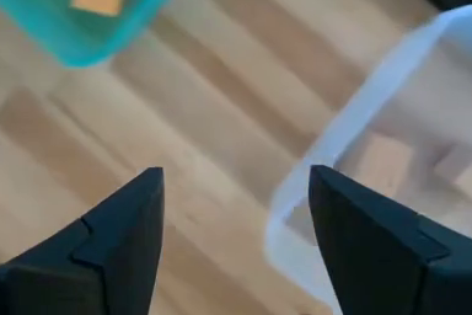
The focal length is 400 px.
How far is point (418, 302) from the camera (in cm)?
6.0
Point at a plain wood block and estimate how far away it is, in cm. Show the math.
Location: (387, 155)
Edges: (360, 157), (408, 173)
Size in pixels = sqrt((408 - 360)^2 + (173 - 157)^2) = 51 px
Actual size ≈ 3.4 cm
Depth = focal length * actual size / size in pixels = 400 * 3.4 / 51 = 26.7 cm
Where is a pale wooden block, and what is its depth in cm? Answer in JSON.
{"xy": [470, 167], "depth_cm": 25.8}
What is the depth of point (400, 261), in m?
0.064
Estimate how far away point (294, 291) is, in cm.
31.2
